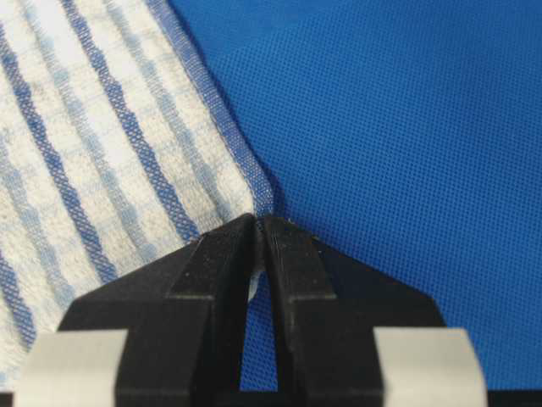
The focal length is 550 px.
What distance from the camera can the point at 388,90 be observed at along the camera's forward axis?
0.179 metres

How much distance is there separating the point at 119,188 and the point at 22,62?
50 mm

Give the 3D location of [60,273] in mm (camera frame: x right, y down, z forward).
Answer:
(-64, 19, 169)

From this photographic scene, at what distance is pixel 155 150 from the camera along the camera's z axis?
0.579 ft

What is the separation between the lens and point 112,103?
17.1 cm

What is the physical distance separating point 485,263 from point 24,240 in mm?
141

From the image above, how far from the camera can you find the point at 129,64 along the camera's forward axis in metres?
0.173

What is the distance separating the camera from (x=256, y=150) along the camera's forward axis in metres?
0.173

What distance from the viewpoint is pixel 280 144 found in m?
0.173

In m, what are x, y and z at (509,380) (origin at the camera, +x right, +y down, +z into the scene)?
(0.069, 0.048, 0.158)

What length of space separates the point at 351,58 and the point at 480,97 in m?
0.044

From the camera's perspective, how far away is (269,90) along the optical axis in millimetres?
178

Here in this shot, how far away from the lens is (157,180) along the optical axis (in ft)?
0.572

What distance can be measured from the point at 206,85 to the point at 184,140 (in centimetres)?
1.9

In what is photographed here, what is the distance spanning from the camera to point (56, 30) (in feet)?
0.579

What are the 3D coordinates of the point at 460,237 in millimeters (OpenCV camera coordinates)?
(59, 8, 167)

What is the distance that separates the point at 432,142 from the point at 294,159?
44mm

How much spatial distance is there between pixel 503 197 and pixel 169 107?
0.107 m
